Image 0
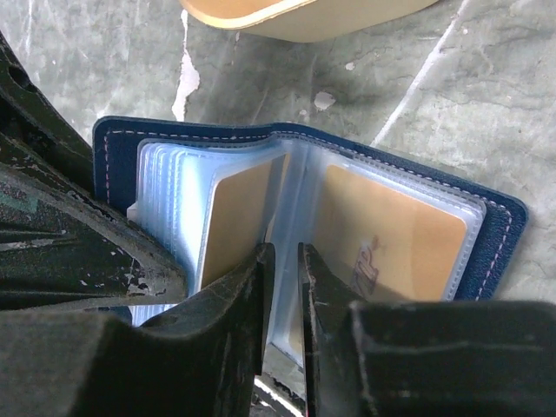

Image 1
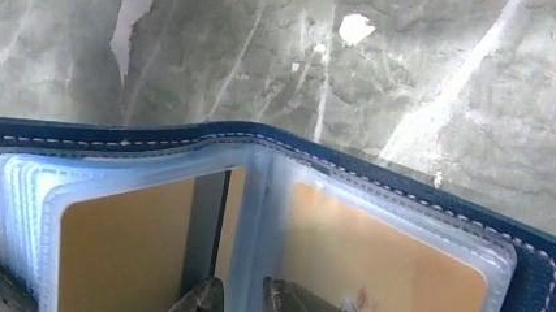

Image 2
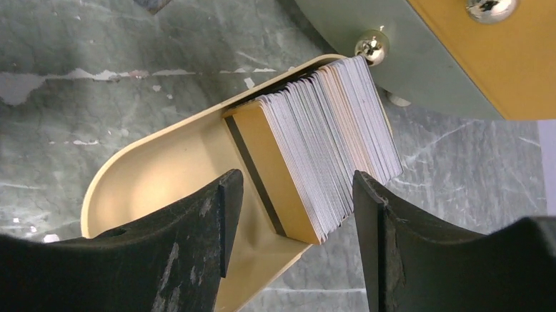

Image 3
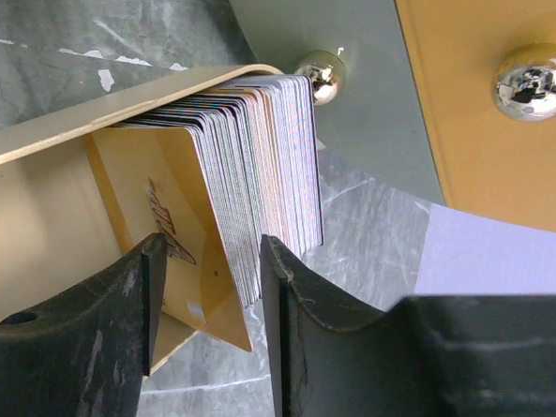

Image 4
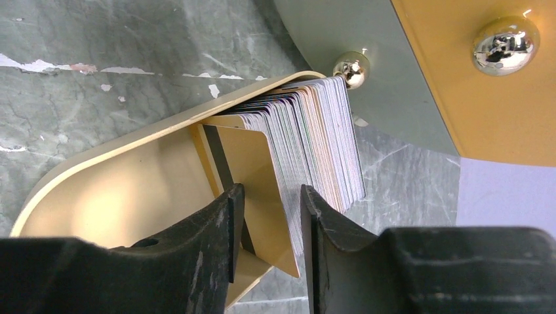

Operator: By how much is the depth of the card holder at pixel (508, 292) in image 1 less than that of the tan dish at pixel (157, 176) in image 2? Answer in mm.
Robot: 69 mm
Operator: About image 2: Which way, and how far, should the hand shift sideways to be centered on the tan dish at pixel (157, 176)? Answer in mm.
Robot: 82 mm to the left
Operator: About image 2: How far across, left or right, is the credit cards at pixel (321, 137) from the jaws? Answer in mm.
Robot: 13 mm to the right
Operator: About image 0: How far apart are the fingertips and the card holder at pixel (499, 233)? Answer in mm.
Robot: 77 mm
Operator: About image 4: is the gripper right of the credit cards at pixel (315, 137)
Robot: no
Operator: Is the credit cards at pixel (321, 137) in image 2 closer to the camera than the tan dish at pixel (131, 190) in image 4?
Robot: no
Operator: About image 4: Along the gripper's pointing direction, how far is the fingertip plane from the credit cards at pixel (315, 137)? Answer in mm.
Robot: 28 mm
